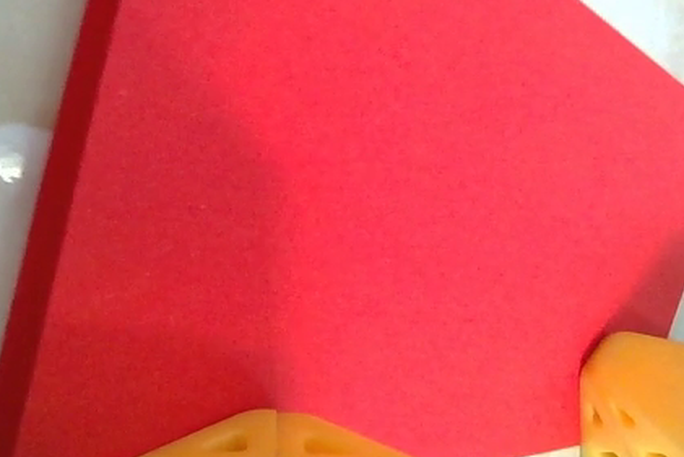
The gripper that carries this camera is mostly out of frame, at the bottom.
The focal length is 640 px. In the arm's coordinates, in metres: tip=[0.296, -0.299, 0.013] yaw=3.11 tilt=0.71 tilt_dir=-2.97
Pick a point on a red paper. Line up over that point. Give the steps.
Red paper: at (372, 181)
Going straight down, the gripper lands at: (271, 440)
Gap right in the image ≈ 0.020 m
Gap up in the image ≈ 0.037 m
Image right, in the arm's axes = (cos(yaw), sin(yaw)) = (cos(3.11), sin(3.11)) = (-1.000, 0.032)
Image up, in the arm's axes = (-sin(yaw), cos(yaw)) = (-0.032, -1.000)
Move = gap right · image right + gap up · image up = 0.020 · (-1.000, 0.032) + 0.037 · (-0.032, -1.000) = (-0.021, -0.036) m
New position = tip + move = (0.296, -0.299) + (-0.021, -0.036) = (0.275, -0.335) m
Distance to move = √((-0.021)² + (-0.036)²) = 0.042 m
Already lined up (within 0.02 m)? 0.042 ≥ 0.02, so no
